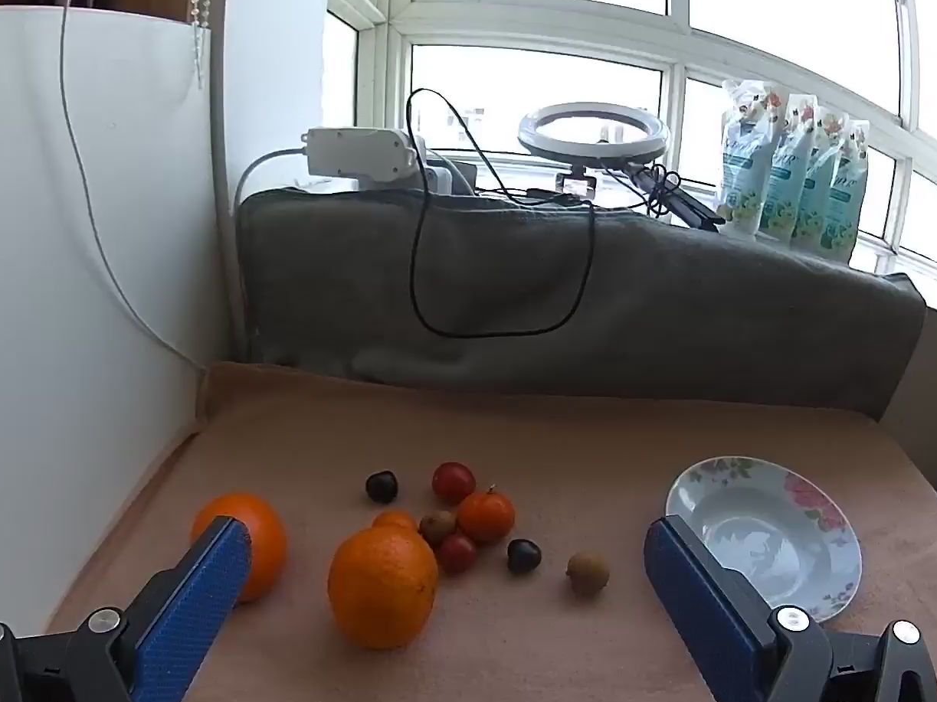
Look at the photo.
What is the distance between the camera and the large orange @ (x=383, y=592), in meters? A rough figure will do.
Approx. 0.22 meters
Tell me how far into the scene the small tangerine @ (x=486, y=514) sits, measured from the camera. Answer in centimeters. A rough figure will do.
Approx. 32 centimeters
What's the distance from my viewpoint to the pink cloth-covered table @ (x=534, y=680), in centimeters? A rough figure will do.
Approx. 23 centimeters
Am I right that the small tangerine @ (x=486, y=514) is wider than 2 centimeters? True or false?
True
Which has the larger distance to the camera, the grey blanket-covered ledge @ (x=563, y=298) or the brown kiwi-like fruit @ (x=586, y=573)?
The grey blanket-covered ledge
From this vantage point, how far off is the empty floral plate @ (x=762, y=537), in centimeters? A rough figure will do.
Approx. 31 centimeters
